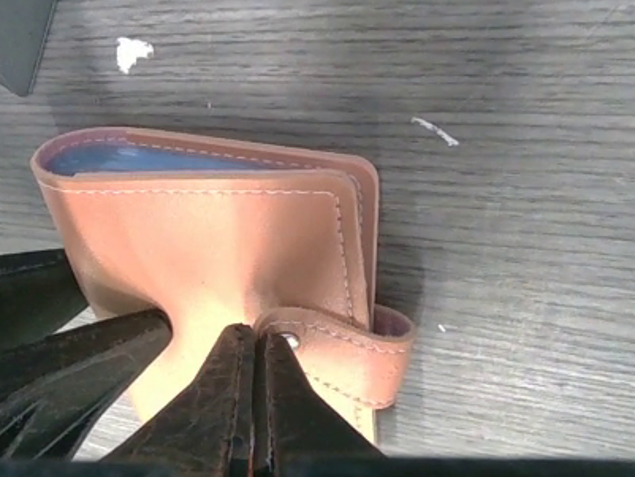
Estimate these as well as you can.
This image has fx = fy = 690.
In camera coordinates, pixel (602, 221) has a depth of 13.2 cm.
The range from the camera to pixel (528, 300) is 14.9 cm.
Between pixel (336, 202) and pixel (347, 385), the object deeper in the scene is pixel (347, 385).
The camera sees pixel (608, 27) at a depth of 11.1 cm.
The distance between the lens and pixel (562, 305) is 14.7 cm.
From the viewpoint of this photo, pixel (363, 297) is 14.1 cm away.
